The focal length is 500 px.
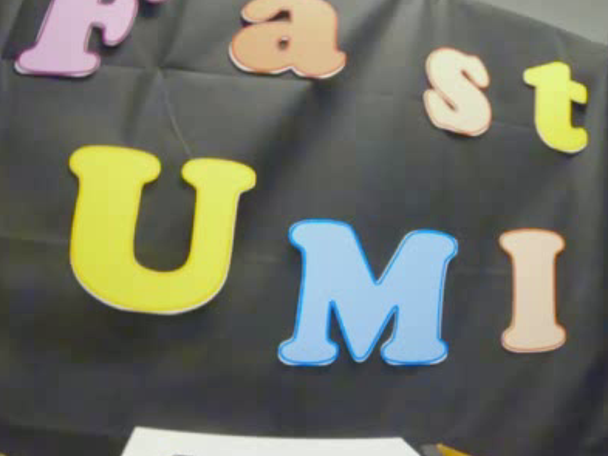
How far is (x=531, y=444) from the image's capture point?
1008 mm

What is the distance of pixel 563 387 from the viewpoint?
1.05 m

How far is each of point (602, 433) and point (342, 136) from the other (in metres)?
1.10

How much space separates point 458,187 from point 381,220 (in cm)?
20.5

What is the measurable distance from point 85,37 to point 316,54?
515 millimetres

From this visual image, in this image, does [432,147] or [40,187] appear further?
[432,147]

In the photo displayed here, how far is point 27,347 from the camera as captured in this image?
2.589 feet

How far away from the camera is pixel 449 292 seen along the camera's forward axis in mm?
1041

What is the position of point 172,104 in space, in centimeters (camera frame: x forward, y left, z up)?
(96.6, 27.1, 29.0)

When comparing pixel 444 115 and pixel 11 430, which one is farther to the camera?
pixel 444 115

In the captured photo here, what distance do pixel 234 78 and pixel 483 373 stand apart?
0.93m

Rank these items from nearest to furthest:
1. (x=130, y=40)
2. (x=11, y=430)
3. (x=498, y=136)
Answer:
(x=11, y=430) → (x=130, y=40) → (x=498, y=136)

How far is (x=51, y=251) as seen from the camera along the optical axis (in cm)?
84.1

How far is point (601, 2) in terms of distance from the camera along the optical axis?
99.07 inches

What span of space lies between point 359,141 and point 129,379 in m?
0.72

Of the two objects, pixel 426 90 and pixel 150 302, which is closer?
pixel 150 302

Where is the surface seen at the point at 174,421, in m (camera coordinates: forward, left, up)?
(0.851, 0.249, -0.415)

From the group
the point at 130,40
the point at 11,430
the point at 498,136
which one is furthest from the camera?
the point at 498,136

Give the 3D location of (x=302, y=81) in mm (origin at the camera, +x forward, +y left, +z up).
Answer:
(1039, 4, 365)

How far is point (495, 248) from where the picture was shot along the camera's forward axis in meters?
1.08

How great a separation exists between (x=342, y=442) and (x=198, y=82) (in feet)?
2.76

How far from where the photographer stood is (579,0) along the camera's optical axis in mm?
2570

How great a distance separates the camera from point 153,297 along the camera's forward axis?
88.9 cm
